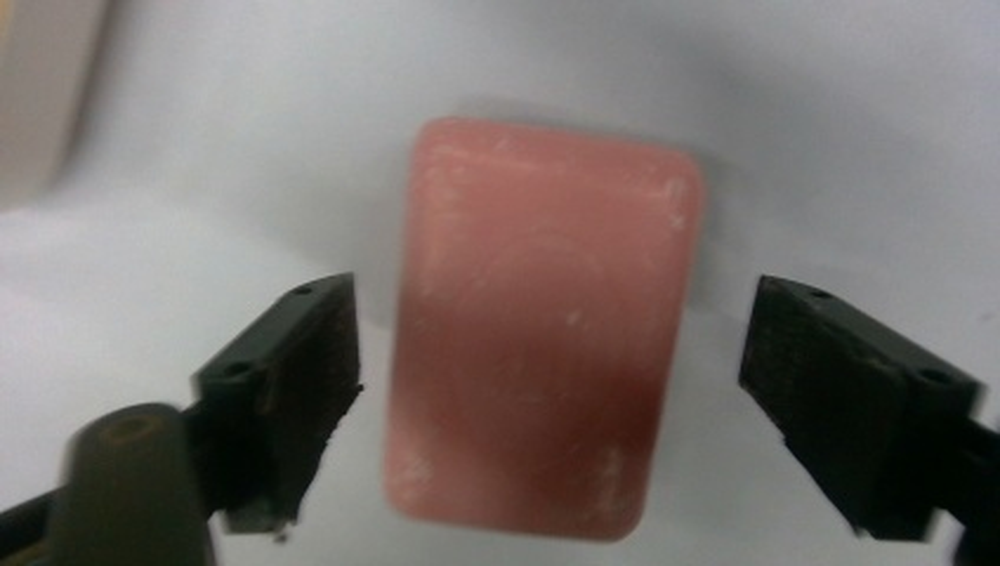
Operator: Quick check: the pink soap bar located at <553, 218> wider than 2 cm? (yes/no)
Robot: yes
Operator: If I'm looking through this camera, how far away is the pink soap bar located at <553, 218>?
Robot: approx. 8.8 cm
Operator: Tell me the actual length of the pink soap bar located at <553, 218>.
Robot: approx. 7.5 cm
